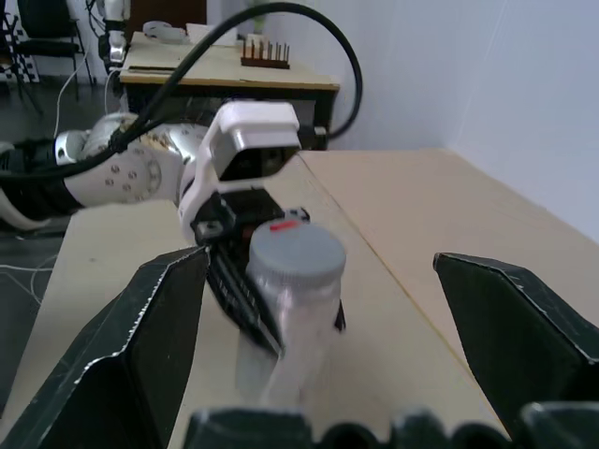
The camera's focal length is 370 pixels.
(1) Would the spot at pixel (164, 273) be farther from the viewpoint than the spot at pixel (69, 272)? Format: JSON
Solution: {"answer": false}
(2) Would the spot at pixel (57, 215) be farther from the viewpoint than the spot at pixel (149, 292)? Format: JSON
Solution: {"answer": true}
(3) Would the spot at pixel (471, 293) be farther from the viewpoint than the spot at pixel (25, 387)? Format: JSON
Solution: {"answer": false}
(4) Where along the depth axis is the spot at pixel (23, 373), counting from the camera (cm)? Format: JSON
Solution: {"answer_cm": 30.1}
